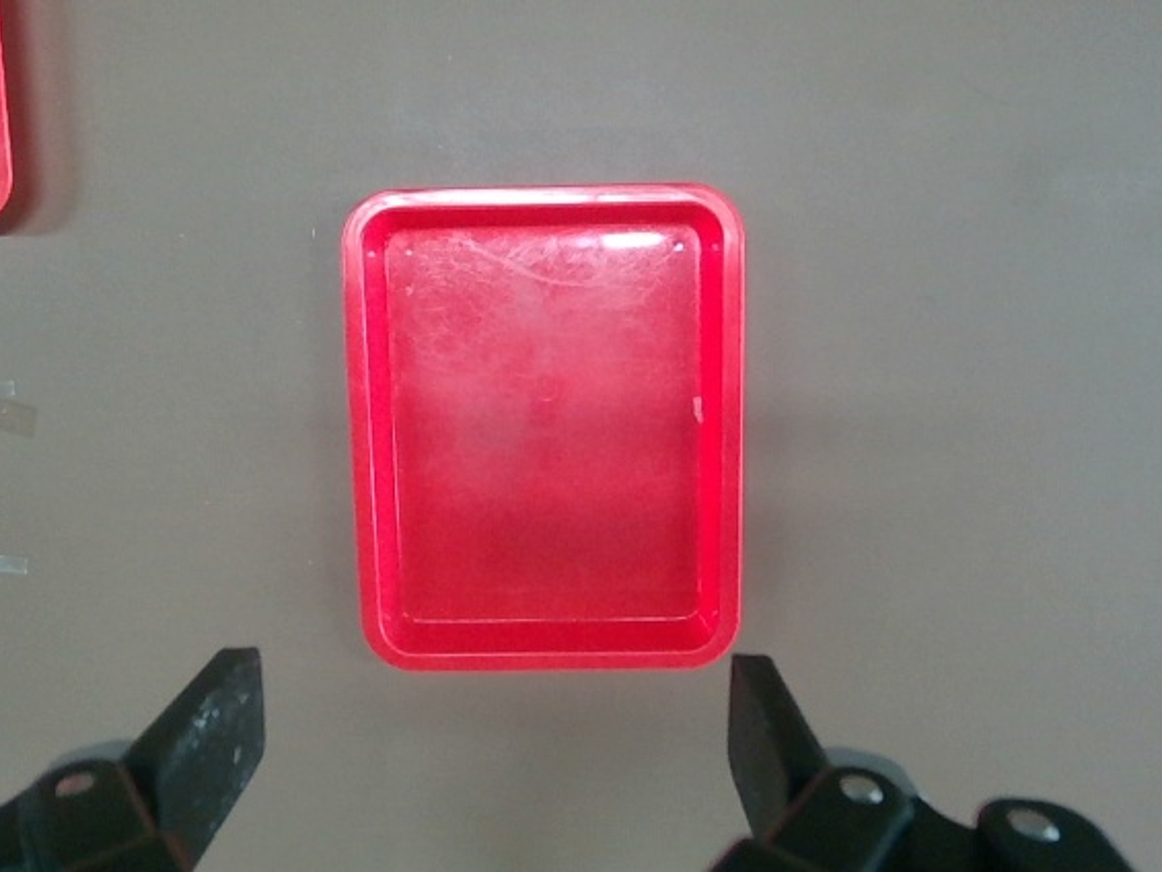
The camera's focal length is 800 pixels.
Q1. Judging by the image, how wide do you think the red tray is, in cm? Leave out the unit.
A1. 26.7

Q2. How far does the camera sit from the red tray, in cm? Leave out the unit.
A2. 57.1

